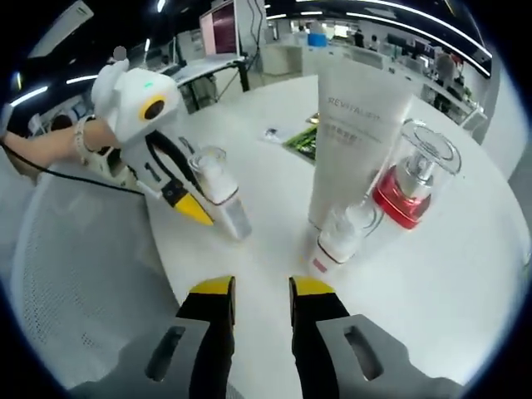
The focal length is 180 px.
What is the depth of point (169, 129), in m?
0.168
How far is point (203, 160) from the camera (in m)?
0.133
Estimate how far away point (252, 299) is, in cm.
17.2
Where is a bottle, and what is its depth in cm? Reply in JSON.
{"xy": [219, 186], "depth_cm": 14.4}
